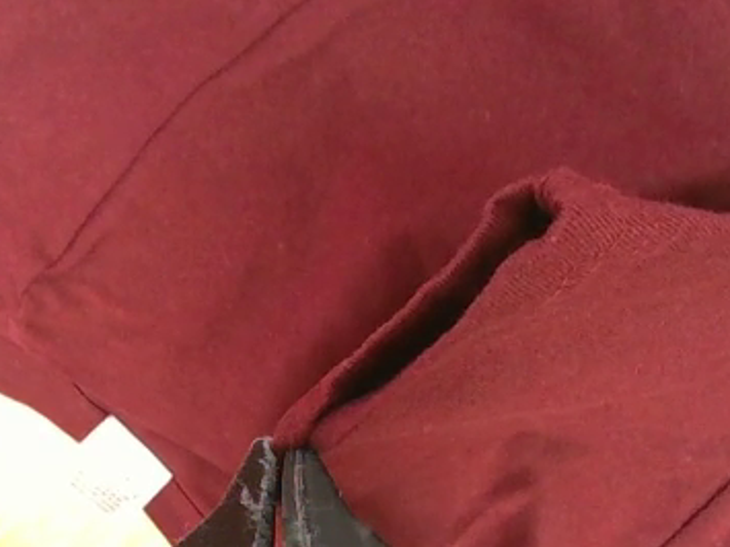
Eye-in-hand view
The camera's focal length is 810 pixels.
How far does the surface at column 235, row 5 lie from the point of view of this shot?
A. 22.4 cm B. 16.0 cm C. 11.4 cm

A.

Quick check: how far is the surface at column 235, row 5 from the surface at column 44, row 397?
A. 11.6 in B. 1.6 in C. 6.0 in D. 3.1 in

C.

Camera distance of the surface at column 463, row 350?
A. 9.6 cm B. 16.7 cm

B.

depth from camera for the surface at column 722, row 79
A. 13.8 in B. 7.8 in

B.

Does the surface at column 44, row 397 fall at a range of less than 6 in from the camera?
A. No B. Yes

A.

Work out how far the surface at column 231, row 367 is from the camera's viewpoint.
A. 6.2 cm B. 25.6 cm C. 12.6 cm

B.

